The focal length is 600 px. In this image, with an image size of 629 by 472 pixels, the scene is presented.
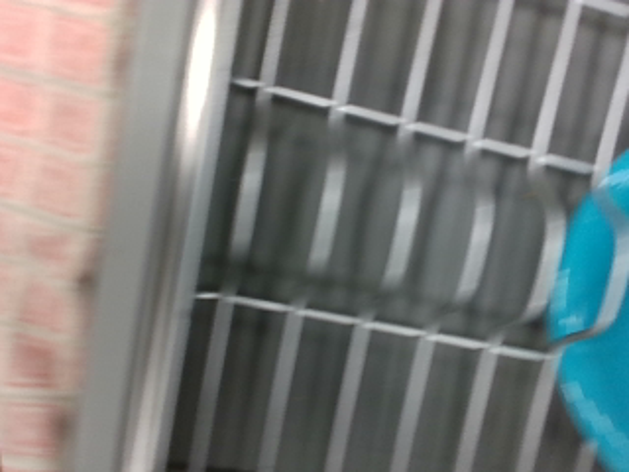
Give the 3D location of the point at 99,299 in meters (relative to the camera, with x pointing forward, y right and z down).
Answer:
(0.182, -0.068, 0.020)

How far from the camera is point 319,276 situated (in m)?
0.281

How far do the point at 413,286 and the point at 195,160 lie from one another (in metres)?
0.142

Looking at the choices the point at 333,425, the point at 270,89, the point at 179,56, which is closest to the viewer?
the point at 179,56

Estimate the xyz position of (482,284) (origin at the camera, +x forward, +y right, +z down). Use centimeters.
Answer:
(29.3, 7.7, 2.4)

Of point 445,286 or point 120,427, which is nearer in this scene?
point 120,427

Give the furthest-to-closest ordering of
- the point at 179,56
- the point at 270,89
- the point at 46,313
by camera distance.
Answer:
the point at 270,89, the point at 46,313, the point at 179,56

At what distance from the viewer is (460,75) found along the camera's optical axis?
28.0cm

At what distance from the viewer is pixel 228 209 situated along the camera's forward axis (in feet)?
0.891

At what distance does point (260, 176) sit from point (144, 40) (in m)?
0.103

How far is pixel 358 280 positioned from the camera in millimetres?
283

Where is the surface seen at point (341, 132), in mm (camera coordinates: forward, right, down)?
(276, 7, -47)

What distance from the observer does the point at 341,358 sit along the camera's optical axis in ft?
0.936

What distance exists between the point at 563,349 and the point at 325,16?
0.615 feet

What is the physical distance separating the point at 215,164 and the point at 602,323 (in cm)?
17.8

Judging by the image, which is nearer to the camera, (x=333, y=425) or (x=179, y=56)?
(x=179, y=56)

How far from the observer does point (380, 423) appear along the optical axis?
293 millimetres

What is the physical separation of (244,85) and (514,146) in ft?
0.420

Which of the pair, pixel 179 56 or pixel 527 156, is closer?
pixel 179 56

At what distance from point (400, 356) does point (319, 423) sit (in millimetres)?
50

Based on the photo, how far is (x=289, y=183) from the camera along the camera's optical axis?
0.275 meters

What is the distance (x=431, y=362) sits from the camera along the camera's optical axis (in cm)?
29.3

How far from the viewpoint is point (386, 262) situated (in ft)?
0.934
